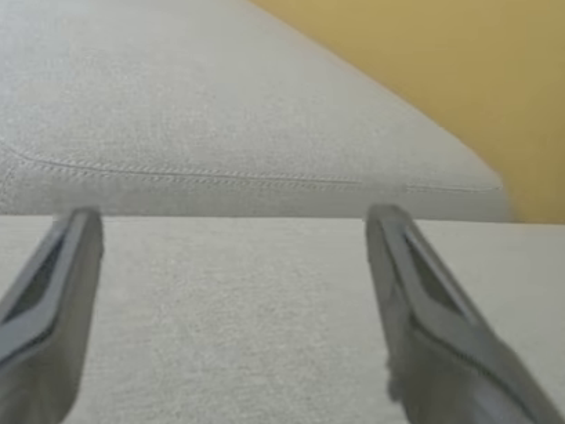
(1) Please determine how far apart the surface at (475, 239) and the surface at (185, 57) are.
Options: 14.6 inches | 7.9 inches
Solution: 14.6 inches
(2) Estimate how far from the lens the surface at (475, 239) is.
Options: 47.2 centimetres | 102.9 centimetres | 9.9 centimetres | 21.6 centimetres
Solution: 47.2 centimetres
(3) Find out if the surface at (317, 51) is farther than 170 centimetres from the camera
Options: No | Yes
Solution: No
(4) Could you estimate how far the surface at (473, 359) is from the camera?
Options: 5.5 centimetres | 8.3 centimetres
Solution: 8.3 centimetres
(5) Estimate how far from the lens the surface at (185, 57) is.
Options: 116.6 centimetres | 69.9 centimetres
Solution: 69.9 centimetres
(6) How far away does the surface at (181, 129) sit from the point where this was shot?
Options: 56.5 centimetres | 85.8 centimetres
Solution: 56.5 centimetres
